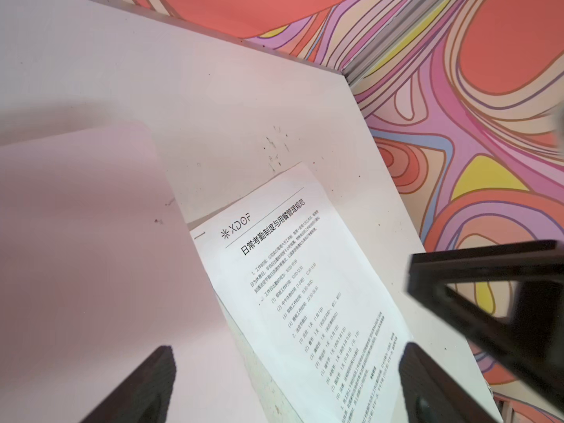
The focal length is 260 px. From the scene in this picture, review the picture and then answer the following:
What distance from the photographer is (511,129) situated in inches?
17.80

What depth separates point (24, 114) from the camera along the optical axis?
19.7cm

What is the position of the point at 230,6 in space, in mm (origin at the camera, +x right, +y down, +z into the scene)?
(-73, -274, 378)

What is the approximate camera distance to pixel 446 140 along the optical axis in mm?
525

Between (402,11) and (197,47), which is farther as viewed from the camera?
(402,11)

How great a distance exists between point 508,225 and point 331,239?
36.3cm

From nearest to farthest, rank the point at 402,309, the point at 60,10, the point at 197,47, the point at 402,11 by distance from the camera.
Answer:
the point at 60,10, the point at 197,47, the point at 402,309, the point at 402,11

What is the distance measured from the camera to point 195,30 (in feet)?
1.202

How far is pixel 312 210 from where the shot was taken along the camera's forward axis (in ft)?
1.173

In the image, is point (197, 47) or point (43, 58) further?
point (197, 47)

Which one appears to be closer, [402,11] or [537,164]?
[537,164]

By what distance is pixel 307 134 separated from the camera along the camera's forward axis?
419 mm

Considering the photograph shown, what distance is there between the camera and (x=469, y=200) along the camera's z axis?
0.513m

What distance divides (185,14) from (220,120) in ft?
0.532

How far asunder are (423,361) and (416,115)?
584mm

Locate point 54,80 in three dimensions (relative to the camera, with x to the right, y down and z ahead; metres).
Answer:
(-0.188, -0.101, 0.219)

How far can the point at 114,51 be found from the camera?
0.262 meters

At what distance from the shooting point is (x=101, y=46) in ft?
0.840

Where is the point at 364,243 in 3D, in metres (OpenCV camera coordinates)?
(0.127, 0.046, 0.404)

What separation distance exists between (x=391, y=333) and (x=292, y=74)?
413 millimetres

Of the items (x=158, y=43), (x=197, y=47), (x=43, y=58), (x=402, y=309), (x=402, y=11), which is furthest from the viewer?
(x=402, y=11)

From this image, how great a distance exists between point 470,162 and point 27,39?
639 mm

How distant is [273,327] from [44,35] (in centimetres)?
31.7
